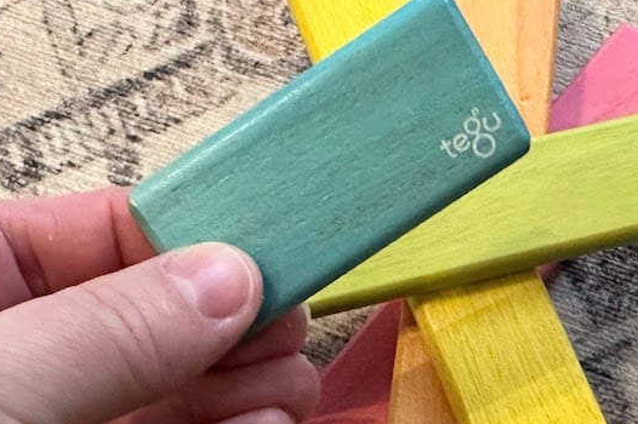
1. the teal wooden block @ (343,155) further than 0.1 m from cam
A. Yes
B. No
A
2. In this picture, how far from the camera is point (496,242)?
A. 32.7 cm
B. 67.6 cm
A
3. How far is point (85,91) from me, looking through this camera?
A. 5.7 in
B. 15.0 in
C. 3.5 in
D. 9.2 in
B
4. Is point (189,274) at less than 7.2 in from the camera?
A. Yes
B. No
B
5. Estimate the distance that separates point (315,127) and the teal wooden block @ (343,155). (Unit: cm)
0.7 cm
